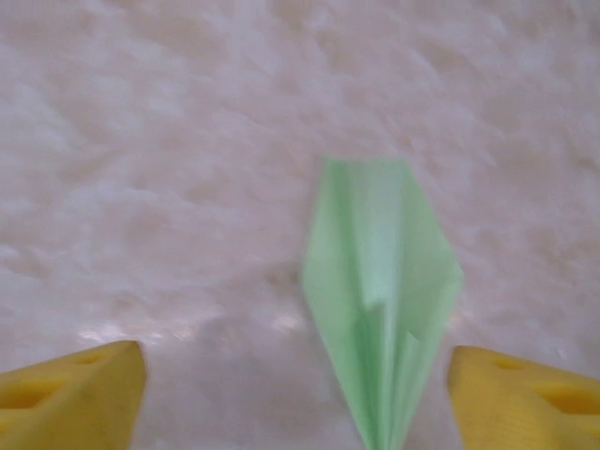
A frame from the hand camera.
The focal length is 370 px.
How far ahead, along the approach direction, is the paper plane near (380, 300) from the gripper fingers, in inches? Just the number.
5.3
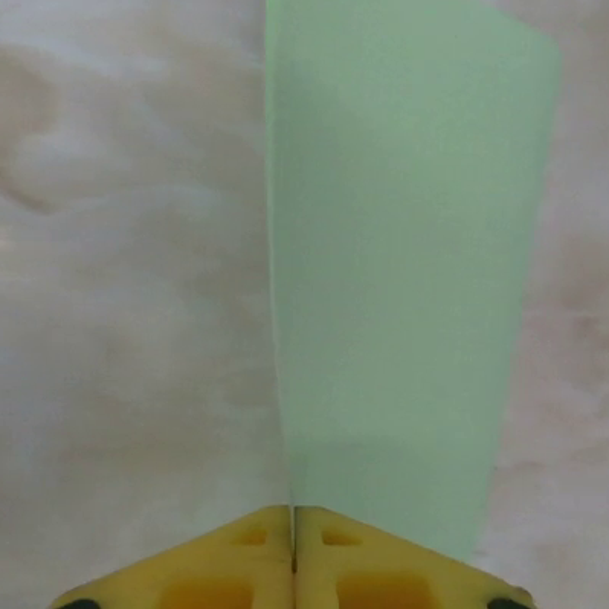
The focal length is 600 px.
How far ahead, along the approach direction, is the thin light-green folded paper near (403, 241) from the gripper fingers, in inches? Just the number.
2.5
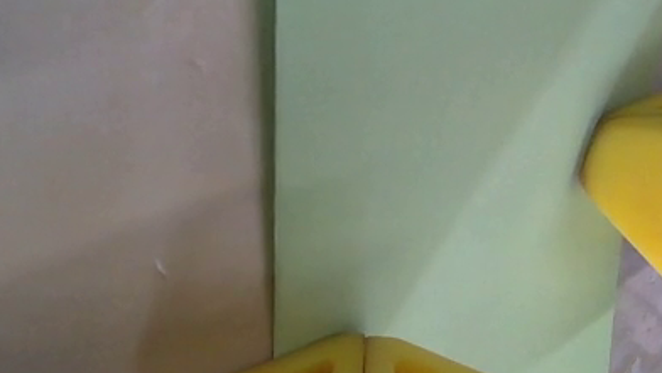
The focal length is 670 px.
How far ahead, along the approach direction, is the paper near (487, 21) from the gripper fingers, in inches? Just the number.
0.7
